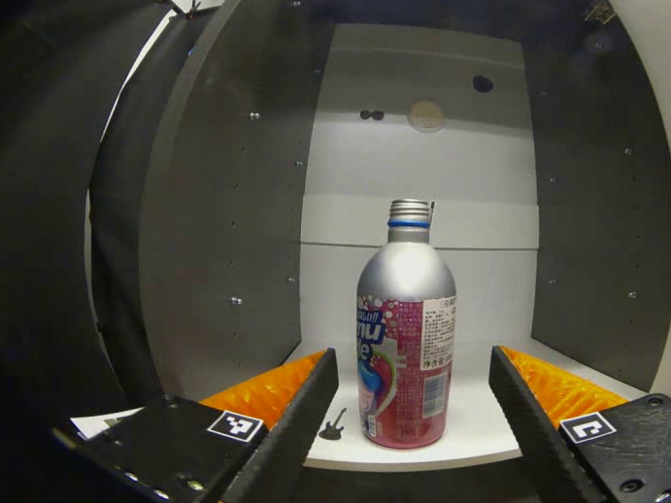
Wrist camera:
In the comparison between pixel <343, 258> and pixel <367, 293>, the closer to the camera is pixel <367, 293>.
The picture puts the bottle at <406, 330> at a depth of 15.7 cm.
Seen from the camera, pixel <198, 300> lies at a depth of 18.2 cm.
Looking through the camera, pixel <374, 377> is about 17.0 cm away.
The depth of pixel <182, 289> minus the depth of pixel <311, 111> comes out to -23.0 cm.
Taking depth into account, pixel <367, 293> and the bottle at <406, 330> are 3.1 cm apart.
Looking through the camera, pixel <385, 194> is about 40.4 cm away.
